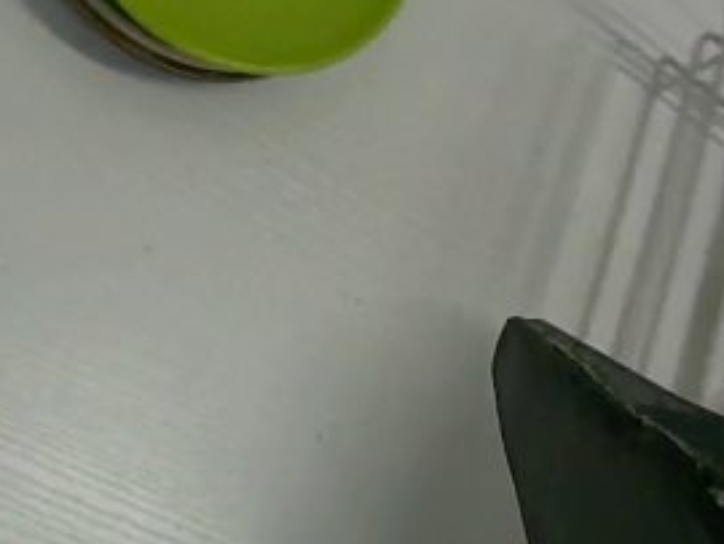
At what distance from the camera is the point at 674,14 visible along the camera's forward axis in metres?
0.558

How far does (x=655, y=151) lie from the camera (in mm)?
537

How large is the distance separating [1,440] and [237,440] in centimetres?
8.9

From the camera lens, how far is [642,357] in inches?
20.13

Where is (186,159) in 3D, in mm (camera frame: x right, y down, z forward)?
(-68, -44, 399)

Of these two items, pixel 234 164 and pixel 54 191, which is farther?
pixel 234 164

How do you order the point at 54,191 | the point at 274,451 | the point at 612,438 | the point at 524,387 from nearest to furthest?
the point at 612,438, the point at 524,387, the point at 54,191, the point at 274,451

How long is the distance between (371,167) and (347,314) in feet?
0.210

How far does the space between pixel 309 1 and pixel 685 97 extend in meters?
0.235

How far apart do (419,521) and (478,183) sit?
0.148 metres

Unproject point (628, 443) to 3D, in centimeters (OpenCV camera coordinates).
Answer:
(2.6, 1.6, 10.7)

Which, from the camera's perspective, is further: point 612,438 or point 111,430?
point 111,430

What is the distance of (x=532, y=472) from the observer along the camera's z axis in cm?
13.8

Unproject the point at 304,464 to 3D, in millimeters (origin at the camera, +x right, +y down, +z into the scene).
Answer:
(-23, 74, 409)

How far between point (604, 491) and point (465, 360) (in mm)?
344

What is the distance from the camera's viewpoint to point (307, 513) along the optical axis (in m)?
0.407

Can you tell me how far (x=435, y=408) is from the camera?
446 millimetres

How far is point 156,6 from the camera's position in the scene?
0.375m

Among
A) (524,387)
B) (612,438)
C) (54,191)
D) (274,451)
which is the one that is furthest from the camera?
(274,451)

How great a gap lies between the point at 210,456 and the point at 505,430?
0.254 metres

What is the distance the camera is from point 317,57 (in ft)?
1.297

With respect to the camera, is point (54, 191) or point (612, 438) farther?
point (54, 191)

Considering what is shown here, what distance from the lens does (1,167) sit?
1.181 ft
